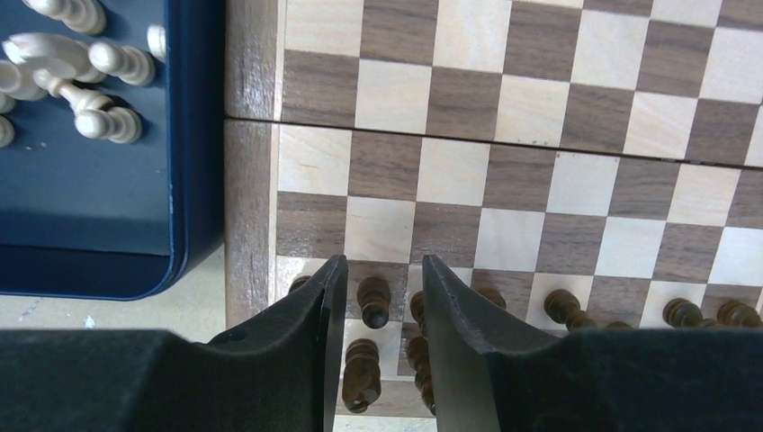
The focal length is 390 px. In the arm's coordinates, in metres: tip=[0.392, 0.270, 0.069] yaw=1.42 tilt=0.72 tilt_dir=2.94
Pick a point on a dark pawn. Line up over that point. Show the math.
Dark pawn: pixel (374, 297)
Spot straight below the gripper: (382, 243)
Offset right in the picture ~ -0.003 m
Offset up in the picture ~ -0.024 m
Picture right, in the arm's axes = (cos(yaw), sin(yaw)) = (cos(1.42), sin(1.42)) = (0.150, 0.989)
Picture up, in the arm's axes = (-sin(yaw), cos(yaw)) = (-0.989, 0.150)
Move = offset right * picture right + offset up * picture up = -0.003 * (0.150, 0.989) + (-0.024) * (-0.989, 0.150) = (0.023, -0.007) m
Goal = tip + move = (0.392, 0.270) + (0.023, -0.007) = (0.415, 0.263) m
Length of the move = sqrt(0.023**2 + (-0.007)**2) = 0.024 m
Already lined up (within 0.02 m)? 0.024 >= 0.02, so no
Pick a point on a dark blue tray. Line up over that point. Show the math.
Dark blue tray: pixel (112, 206)
Spot straight below the gripper: (382, 243)
Offset right in the picture ~ -0.133 m
Offset up in the picture ~ 0.015 m
Picture right, in the arm's axes = (cos(yaw), sin(yaw)) = (cos(1.42), sin(1.42)) = (0.150, 0.989)
Picture up, in the arm's axes = (-sin(yaw), cos(yaw)) = (-0.989, 0.150)
Move = offset right * picture right + offset up * picture up = -0.133 * (0.150, 0.989) + 0.015 * (-0.989, 0.150) = (-0.035, -0.129) m
Goal = tip + move = (0.392, 0.270) + (-0.035, -0.129) = (0.357, 0.141) m
Length of the move = sqrt((-0.035)**2 + (-0.129)**2) = 0.134 m
Already lined up (within 0.02 m)? 0.134 >= 0.02, so no
